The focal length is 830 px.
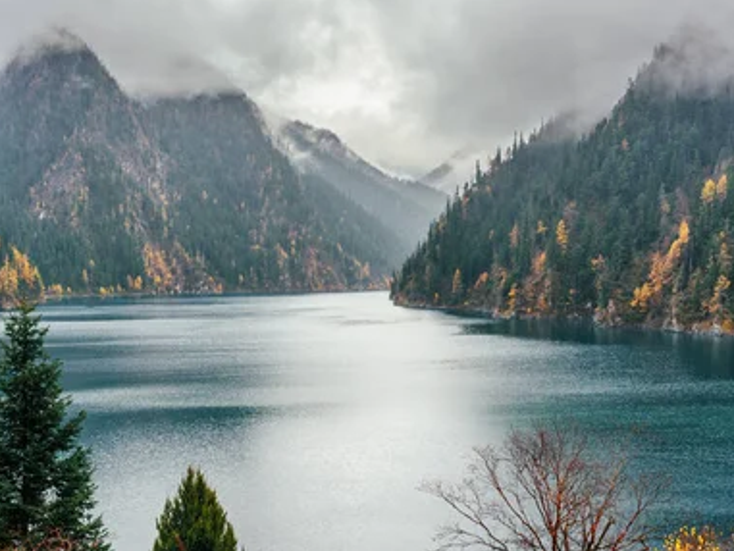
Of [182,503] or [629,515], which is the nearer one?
[182,503]

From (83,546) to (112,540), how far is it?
21073mm

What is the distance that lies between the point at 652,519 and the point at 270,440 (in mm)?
36067

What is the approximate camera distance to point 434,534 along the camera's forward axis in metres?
51.9

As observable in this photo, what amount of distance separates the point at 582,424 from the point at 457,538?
31206mm

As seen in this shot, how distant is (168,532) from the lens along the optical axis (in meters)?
28.4

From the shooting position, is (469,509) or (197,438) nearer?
(469,509)

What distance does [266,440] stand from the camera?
252 ft

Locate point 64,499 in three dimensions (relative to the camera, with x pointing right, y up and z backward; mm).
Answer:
(-11105, -8240, -29607)

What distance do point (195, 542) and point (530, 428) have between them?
5440cm

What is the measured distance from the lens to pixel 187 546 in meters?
28.1

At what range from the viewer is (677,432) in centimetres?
7857

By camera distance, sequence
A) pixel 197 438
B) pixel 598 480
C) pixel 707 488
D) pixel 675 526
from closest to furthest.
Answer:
pixel 598 480, pixel 675 526, pixel 707 488, pixel 197 438

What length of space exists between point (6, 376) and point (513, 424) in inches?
2251

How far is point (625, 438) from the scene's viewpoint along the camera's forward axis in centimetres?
7255

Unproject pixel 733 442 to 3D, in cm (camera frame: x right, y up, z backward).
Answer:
(3206, -1469, -7511)

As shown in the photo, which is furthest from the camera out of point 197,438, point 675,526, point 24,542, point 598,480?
point 197,438

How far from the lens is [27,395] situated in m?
30.0

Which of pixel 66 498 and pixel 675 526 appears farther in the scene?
pixel 675 526

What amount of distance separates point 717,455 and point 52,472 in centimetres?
5733

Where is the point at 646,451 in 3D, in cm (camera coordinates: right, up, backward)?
(2320, -1474, -7074)

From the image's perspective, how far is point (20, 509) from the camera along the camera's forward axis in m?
28.9

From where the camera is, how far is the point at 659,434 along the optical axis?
77.6 metres
